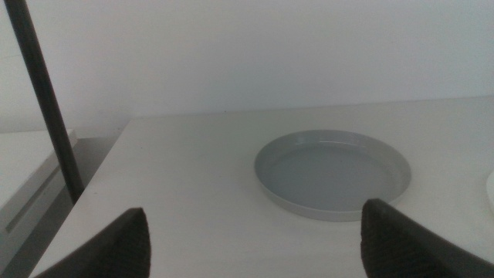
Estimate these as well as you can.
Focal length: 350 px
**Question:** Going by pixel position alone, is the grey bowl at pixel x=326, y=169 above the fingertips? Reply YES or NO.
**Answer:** YES

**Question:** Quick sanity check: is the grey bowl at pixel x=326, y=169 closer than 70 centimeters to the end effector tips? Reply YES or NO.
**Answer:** YES

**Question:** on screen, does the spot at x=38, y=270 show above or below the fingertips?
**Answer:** below

